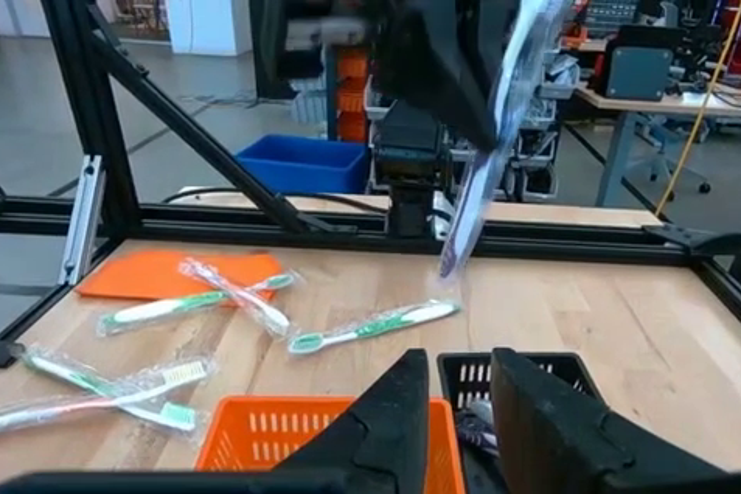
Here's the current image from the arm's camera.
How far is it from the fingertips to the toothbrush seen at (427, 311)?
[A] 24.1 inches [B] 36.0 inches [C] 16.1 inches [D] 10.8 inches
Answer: [C] 16.1 inches
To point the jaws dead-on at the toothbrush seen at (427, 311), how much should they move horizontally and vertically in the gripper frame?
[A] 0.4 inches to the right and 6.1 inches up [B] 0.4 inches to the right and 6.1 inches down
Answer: [B] 0.4 inches to the right and 6.1 inches down
